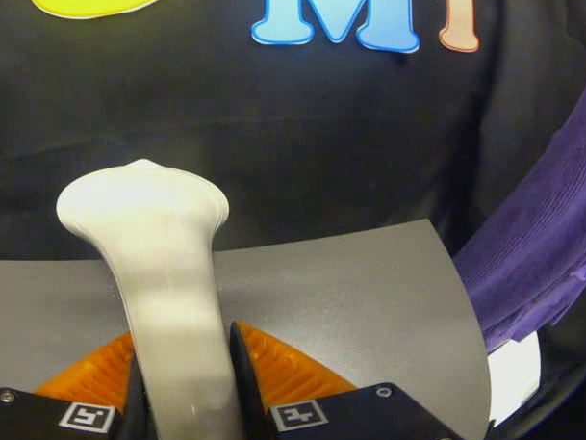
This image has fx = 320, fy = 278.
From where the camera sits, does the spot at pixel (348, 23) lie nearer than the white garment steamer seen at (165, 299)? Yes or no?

no

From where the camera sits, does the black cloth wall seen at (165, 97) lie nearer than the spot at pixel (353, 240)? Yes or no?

no

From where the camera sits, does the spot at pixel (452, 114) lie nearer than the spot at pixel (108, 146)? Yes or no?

no

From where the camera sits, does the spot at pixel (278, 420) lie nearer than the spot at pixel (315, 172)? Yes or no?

yes

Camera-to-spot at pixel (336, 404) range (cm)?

around 8.0 cm

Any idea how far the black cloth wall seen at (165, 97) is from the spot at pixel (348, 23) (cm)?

around 39.7 cm

